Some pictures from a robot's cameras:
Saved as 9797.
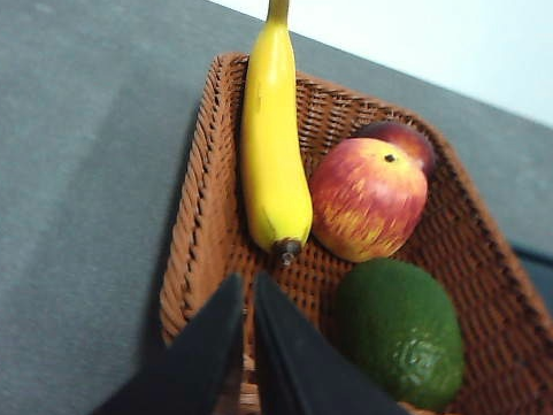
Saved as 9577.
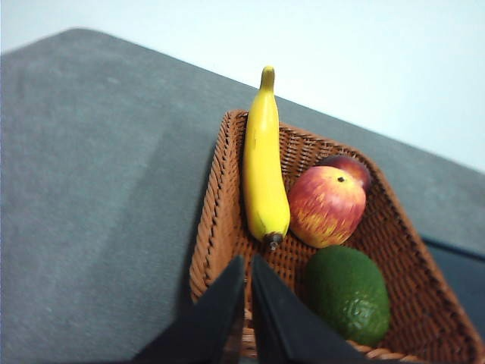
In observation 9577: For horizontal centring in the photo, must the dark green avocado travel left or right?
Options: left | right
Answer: left
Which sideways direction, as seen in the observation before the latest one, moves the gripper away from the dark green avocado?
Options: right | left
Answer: left
